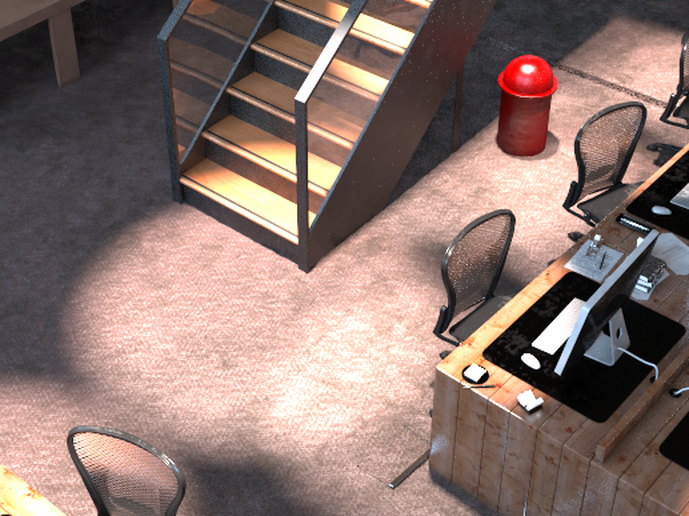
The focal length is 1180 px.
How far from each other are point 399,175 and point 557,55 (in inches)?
92.8

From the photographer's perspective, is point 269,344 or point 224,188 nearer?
point 269,344

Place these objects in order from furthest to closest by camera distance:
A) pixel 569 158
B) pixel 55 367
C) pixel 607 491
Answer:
pixel 569 158
pixel 55 367
pixel 607 491

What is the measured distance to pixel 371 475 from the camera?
626cm

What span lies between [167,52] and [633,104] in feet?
9.37

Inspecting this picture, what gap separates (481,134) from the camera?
8.68 metres

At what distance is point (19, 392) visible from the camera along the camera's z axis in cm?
669

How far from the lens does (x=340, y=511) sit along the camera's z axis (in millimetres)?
6099

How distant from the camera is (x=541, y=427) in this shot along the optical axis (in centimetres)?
557

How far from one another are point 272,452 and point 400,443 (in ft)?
2.24

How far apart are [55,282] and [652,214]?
3.64m

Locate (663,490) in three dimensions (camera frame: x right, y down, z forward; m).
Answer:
(1.38, 1.00, 5.31)

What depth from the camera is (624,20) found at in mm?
9996

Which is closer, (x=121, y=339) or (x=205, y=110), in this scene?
(x=121, y=339)

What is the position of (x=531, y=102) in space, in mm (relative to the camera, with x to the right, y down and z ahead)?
(1288, -1078, 8165)

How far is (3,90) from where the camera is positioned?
29.9ft

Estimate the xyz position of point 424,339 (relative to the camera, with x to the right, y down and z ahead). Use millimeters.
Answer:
(468, 473, 7047)

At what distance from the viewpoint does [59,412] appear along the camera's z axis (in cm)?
658

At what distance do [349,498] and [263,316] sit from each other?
4.69 feet

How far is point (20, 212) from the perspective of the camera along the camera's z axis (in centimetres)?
793

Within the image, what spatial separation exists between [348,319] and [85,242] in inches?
73.2

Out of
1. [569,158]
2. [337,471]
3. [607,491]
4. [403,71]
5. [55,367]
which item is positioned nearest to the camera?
[607,491]
